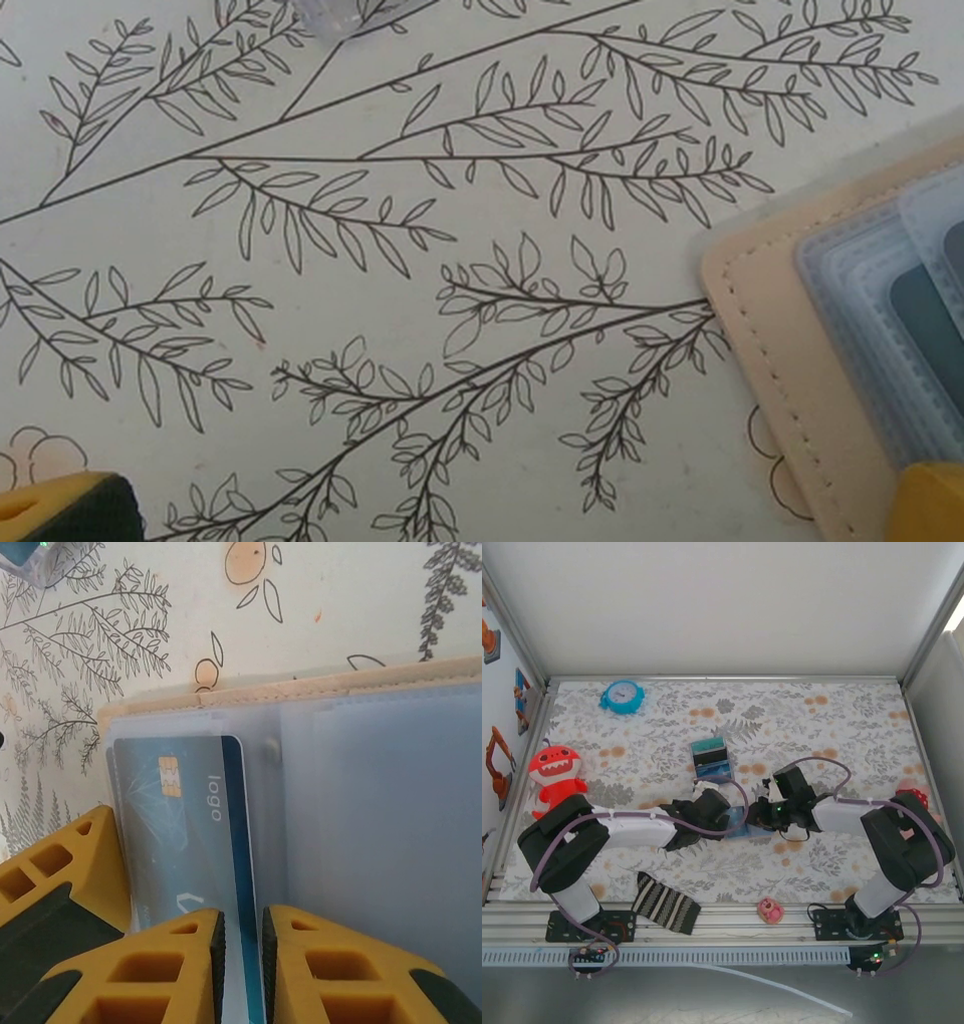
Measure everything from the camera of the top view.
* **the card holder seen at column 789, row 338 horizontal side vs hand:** Right
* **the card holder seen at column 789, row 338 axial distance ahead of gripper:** 2 centimeters
